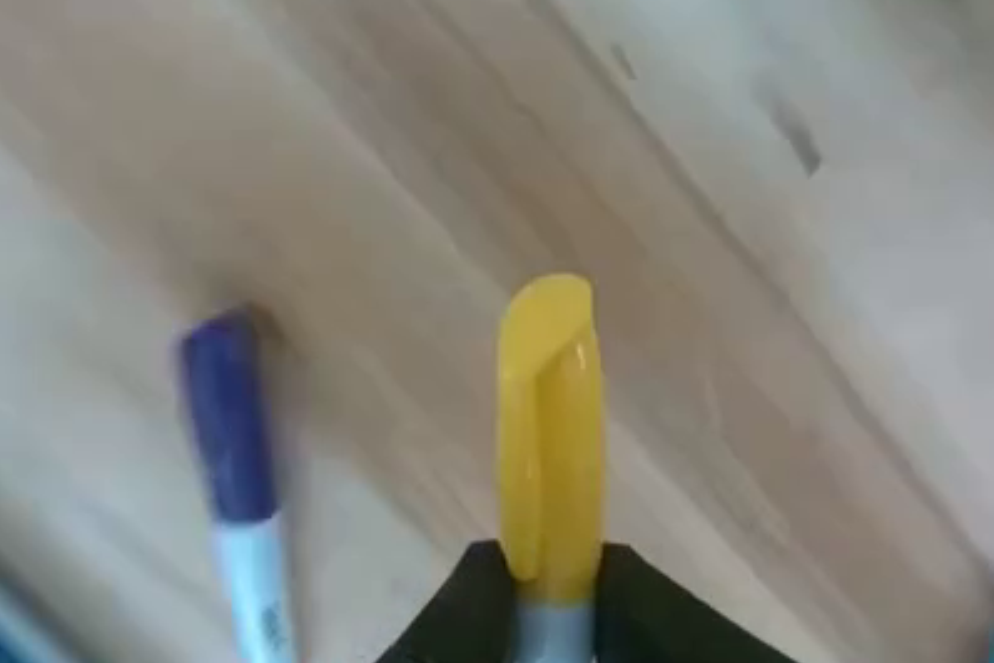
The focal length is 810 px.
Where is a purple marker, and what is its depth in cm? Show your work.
Pixel: (217, 345)
Edges: (214, 518), (278, 509)
Apparent size = √((278 − 214)² + (518 − 509)²) = 65 px
Real size ≈ 1.1 cm
Distance = focal length × real size / apparent size = 810 × 1.1 / 65 = 13.7 cm
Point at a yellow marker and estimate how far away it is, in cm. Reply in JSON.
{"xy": [551, 377], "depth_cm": 8.7}
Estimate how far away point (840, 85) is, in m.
0.119
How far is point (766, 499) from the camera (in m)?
0.150
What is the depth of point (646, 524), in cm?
15.3
